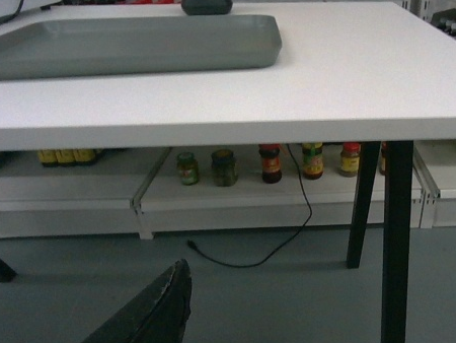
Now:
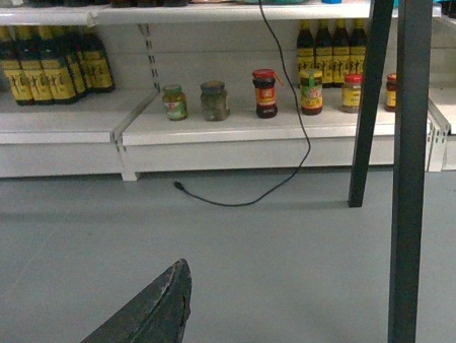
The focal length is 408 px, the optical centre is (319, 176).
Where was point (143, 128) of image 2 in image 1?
[159, 194]
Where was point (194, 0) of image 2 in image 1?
hidden
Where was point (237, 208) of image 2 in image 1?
[246, 269]
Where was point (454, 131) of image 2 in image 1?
[443, 195]
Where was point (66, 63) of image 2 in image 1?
hidden
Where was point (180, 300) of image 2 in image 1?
on the gripper
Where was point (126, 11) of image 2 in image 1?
hidden
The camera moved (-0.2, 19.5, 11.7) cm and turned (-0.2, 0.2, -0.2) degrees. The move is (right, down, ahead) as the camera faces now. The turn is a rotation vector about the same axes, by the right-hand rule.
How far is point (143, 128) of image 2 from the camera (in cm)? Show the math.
Match in image 1: (159, 194)
Lens distortion: small
Corrected for the turn = (159, 194) rotated by (0.2, -0.2, 0.2) degrees = (157, 192)
Parallax in y = 192 - 128 = 64 px
Pixels from centre = 192 - 176 = 16 px
Depth = (focal length × move down - pixels from centre × move ahead) / parallax = (408 × 19.5 - 16 × 11.7) / 64 = (7956 - 187.2) / 64 = 7768.8 / 64 = 121.4 cm
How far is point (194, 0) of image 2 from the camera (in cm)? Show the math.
Match in image 1: hidden, so can't triangulate
Estimated depth ≈ 114.9 cm
